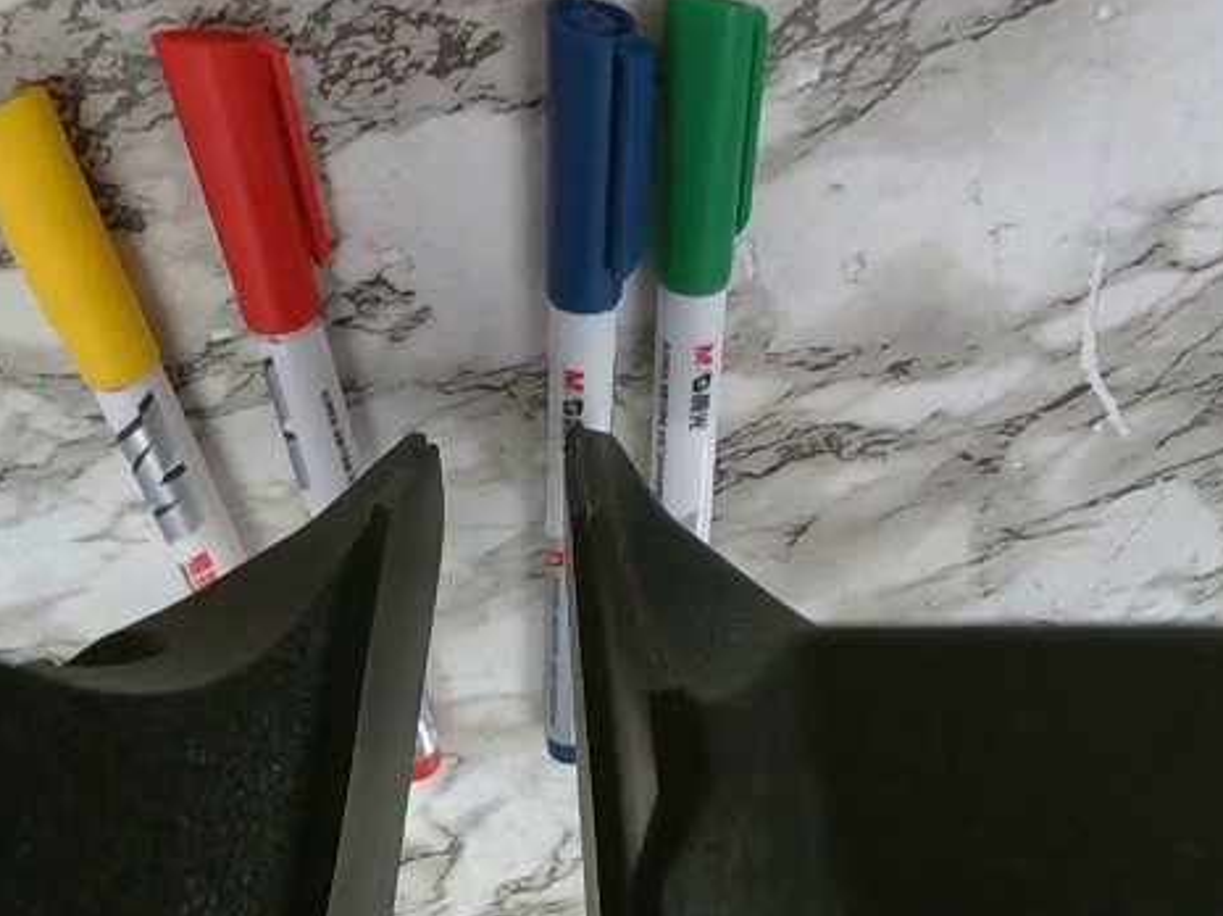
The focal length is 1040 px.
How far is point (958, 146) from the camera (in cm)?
14.8
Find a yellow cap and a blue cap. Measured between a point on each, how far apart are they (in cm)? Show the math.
Yellow cap: pixel (19, 153), depth ≈ 12.6 cm
Blue cap: pixel (603, 67), depth ≈ 12.7 cm
Gap in the image plane ≈ 7.3 cm
Depth gap = 12.7 - 12.6 = 0.1 cm
Distance = √(gap in the image plane² + depth gap²) = √(7.3² + 0.1²) = 7.3 cm
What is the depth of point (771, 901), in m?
0.042
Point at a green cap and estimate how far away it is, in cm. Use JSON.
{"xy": [714, 35], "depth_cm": 12.6}
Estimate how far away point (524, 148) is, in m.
0.143
